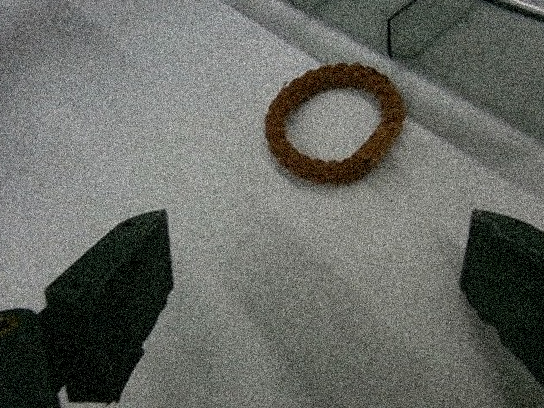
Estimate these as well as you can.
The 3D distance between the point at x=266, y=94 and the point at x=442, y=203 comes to 8.5 centimeters.
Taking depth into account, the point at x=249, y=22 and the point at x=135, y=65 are 6.3 centimeters apart.
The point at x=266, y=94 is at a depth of 15.8 centimeters.
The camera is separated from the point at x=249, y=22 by 18.7 centimeters.
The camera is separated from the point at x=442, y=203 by 11.3 centimeters.
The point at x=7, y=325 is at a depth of 5.8 centimeters.
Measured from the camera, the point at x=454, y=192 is 11.4 centimeters away.
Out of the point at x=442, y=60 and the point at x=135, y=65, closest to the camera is the point at x=442, y=60.
